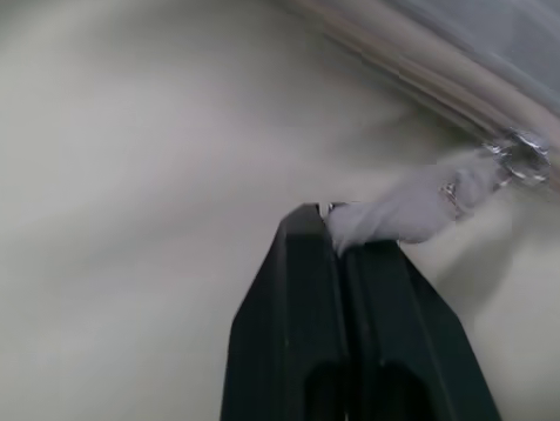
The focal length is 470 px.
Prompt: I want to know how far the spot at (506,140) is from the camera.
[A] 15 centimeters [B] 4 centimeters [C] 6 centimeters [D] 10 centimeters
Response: [D] 10 centimeters

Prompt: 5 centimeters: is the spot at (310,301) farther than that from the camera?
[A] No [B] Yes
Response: [B] Yes

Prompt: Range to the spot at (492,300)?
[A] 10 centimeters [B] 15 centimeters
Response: [A] 10 centimeters

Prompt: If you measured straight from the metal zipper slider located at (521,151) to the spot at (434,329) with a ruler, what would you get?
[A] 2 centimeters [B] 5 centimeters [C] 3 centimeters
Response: [B] 5 centimeters

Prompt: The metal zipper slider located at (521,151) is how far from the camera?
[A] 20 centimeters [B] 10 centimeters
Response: [B] 10 centimeters

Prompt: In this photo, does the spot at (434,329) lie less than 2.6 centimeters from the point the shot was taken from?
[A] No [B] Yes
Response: [A] No

